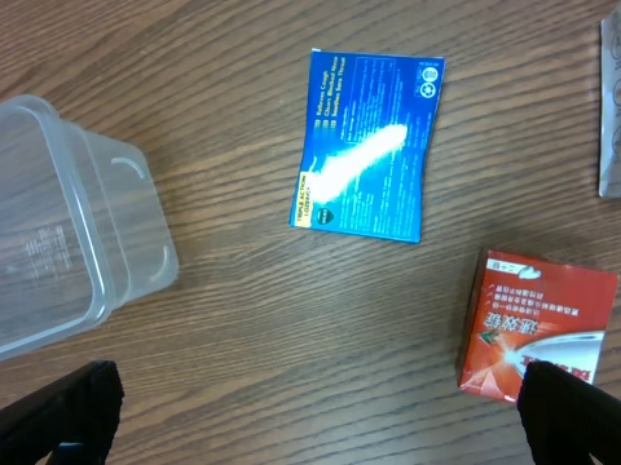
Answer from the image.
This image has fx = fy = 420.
I'd like the distance from the camera to the surface at (606, 412). Report lengths in centimetres. A rough figure will do. Number only.
Answer: 7
Is the surface at (75, 218) located more distant from the camera compared to the surface at (52, 443)? Return a boolean.
Answer: true
Give the depth of the surface at (269, 350) relative to the camera. Report lengths in centimetres. A rough figure will do. Number only.
Answer: 31
Distance of the surface at (514, 295) from the lens in centimetres? A rough figure will do. Number only.
Answer: 24
